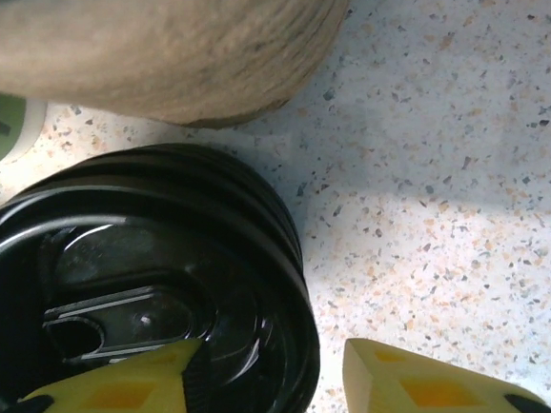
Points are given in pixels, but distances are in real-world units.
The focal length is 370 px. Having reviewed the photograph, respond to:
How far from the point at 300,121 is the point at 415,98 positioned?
0.136 ft

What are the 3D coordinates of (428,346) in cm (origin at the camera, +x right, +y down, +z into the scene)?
(6.2, 5.7, 15.0)

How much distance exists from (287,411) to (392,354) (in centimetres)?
3.4

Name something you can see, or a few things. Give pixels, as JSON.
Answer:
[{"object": "lids", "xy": [134, 233]}]

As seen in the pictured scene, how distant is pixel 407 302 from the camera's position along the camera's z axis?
0.485ft

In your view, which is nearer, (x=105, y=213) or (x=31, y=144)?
(x=105, y=213)

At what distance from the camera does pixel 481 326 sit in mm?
146

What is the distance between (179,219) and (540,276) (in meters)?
0.137

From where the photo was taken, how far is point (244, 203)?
0.092 m

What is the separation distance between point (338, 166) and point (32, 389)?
12.0cm

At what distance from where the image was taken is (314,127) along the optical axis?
0.141 meters

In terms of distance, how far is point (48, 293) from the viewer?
0.107 metres

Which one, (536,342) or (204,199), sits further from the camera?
(536,342)

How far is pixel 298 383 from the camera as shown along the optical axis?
0.091 meters

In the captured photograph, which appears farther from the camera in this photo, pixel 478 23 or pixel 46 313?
pixel 478 23

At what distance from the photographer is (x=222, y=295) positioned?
0.104 metres

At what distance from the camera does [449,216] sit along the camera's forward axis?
0.140 meters

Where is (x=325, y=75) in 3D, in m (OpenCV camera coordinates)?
(0.018, -0.048, 0.137)
